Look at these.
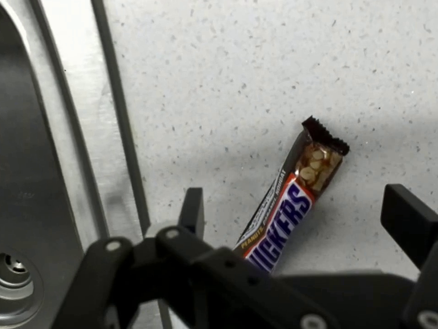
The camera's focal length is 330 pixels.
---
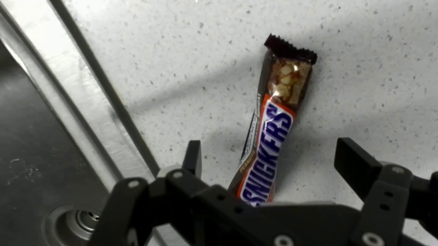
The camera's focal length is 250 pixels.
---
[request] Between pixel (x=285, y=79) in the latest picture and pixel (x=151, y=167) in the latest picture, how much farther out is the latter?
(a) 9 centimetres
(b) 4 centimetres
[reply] (b)
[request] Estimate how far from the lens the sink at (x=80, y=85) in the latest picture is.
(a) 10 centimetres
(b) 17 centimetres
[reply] (b)
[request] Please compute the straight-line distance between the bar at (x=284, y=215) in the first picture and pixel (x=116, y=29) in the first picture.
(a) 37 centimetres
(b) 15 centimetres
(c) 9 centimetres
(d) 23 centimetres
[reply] (b)
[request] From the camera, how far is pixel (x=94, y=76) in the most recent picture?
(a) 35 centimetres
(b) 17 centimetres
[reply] (b)
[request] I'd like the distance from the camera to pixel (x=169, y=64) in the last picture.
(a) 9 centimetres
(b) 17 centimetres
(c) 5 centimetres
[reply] (b)
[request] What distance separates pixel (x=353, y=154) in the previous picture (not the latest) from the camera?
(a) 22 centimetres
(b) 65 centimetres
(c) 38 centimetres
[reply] (a)
